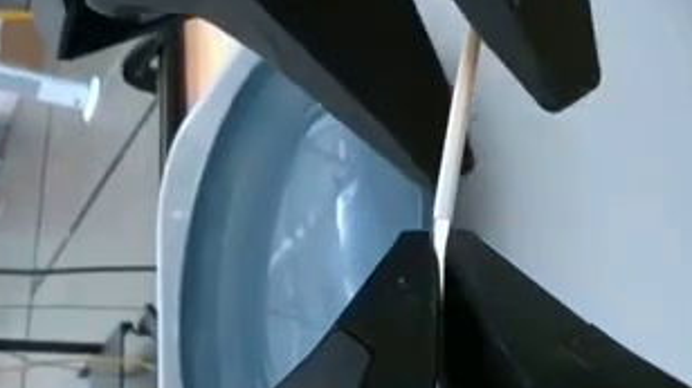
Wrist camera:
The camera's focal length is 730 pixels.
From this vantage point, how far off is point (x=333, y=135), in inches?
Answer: Approximately 16 inches.
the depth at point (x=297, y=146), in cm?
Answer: About 43 centimeters.
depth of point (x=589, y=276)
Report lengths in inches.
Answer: 10 inches.
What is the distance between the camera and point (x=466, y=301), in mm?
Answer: I'd estimate 84 millimeters.
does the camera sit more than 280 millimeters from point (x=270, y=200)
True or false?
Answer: True.
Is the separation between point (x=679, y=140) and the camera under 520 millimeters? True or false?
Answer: True.
